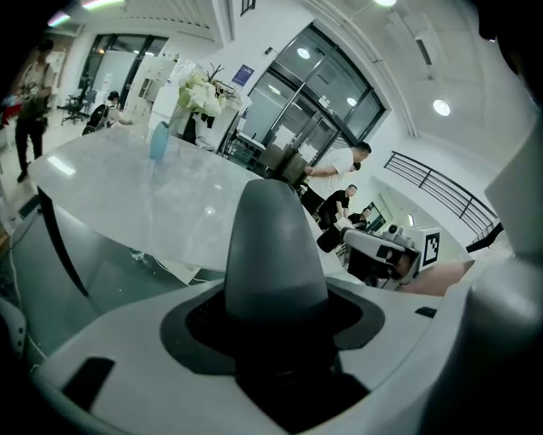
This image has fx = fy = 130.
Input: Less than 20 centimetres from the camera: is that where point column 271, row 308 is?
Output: yes
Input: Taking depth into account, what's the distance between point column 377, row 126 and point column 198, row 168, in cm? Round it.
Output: I get 485 centimetres.
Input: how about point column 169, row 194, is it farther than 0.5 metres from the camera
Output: no
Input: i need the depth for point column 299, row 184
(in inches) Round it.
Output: It's 144 inches away.
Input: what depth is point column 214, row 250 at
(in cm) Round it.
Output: Estimated at 24 centimetres.
